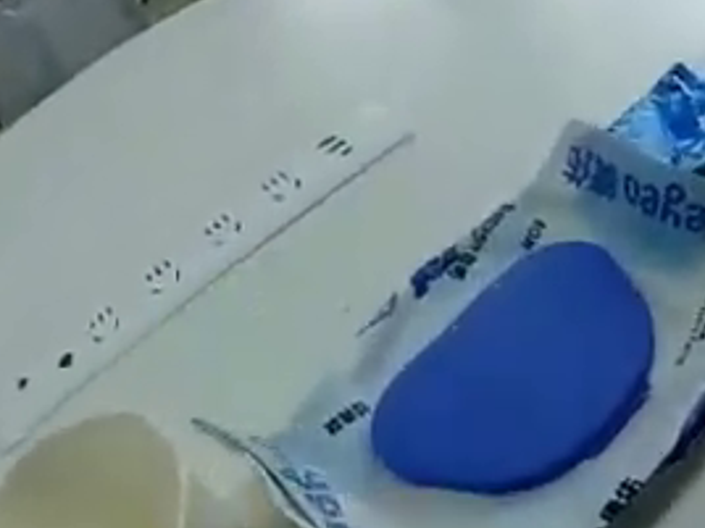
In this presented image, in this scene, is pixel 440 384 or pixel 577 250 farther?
pixel 577 250

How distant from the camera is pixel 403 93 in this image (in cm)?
35.4

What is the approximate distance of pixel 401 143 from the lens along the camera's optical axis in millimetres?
312

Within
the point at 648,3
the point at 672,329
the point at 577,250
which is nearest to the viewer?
the point at 672,329

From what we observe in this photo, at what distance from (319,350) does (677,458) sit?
14.2 cm

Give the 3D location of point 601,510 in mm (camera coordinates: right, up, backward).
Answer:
(73, -70, -137)

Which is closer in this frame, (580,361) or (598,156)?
(580,361)

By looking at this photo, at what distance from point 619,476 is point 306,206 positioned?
0.680ft

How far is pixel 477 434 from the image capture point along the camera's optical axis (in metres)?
0.166

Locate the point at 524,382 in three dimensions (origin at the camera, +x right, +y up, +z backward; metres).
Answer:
(0.057, -0.038, -0.173)

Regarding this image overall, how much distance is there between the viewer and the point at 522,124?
293mm

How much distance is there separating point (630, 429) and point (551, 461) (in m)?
0.028

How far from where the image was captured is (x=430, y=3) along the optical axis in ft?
1.520

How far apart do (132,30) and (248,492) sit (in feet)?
4.460

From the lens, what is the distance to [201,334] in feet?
0.826

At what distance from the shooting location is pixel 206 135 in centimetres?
39.9

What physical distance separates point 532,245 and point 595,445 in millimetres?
91

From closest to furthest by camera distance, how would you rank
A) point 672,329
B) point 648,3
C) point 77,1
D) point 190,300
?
1. point 672,329
2. point 190,300
3. point 648,3
4. point 77,1

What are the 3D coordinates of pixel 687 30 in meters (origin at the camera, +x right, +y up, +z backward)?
(0.246, 0.179, -0.329)

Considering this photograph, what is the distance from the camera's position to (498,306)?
0.198 m

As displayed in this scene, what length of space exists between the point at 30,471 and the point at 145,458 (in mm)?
37

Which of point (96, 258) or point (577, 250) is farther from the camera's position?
point (96, 258)

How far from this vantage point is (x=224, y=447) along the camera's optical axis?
20.3cm
